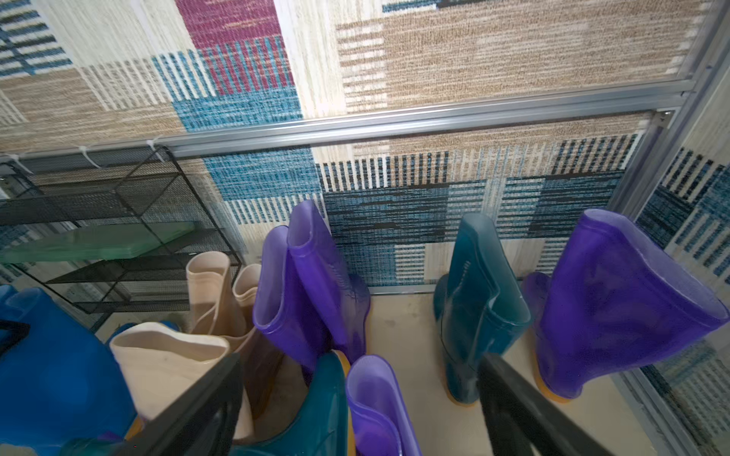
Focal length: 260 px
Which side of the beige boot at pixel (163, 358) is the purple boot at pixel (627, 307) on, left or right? right
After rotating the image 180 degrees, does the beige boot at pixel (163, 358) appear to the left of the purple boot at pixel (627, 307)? no
